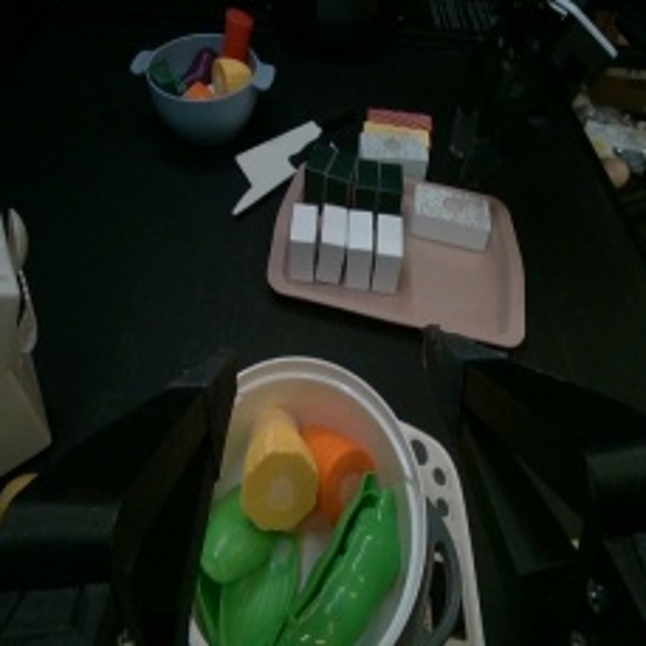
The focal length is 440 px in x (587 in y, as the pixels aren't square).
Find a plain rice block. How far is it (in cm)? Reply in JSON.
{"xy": [449, 215], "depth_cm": 44.7}
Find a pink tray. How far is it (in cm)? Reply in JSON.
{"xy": [478, 297], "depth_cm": 42.3}
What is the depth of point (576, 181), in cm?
53.0
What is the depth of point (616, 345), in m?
0.402
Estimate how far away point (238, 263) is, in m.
0.433
